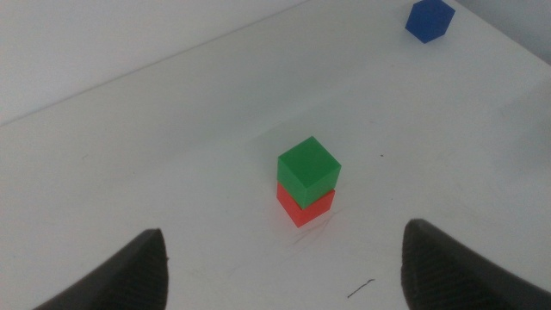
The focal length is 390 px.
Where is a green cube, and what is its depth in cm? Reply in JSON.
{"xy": [308, 168], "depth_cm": 41.2}
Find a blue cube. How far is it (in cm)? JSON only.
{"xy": [431, 14], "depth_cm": 64.8}
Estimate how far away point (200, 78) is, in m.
0.646
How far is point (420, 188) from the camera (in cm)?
52.3
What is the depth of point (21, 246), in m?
0.483
